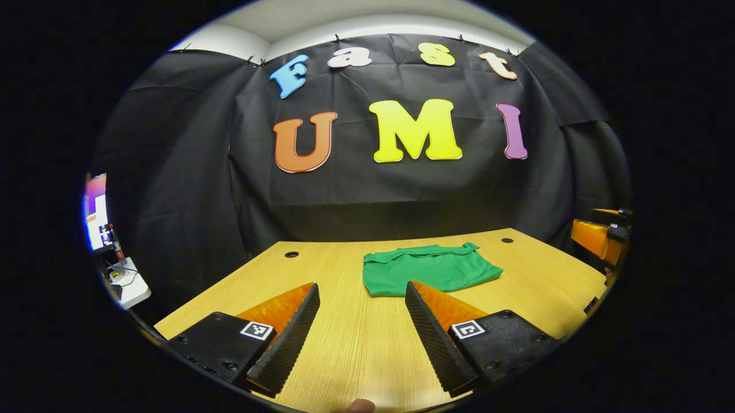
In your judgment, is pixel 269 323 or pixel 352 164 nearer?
pixel 269 323

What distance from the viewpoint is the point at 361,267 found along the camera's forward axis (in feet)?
1.625

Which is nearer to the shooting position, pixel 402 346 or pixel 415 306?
pixel 415 306

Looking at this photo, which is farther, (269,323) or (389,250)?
(389,250)

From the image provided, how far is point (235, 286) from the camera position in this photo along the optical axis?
0.364 m

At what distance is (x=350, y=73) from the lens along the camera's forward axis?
2.052 ft

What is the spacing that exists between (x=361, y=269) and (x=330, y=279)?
3.72 inches

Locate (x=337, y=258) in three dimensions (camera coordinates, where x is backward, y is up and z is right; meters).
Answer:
(-0.569, -0.170, -0.093)

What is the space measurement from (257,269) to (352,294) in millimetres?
322

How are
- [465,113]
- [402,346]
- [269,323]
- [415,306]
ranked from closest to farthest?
[269,323]
[415,306]
[402,346]
[465,113]

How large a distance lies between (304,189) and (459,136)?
686mm

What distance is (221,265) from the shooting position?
62.1cm

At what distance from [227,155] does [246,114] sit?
0.843 feet

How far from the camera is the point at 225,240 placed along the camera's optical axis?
65.8 centimetres

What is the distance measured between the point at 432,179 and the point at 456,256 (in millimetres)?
340

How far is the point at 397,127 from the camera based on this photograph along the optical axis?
25.32 inches

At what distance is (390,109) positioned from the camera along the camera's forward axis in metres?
0.633

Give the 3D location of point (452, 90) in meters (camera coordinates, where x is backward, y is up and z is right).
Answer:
(-0.590, 0.625, 0.393)

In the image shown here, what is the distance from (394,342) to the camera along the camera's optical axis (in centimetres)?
21.9

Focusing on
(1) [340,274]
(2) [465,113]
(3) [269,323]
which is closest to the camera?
(3) [269,323]

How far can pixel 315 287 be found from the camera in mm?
139

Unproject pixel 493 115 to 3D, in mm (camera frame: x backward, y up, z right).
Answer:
(-553, 486, 560)

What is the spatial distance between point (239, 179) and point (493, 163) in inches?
44.75
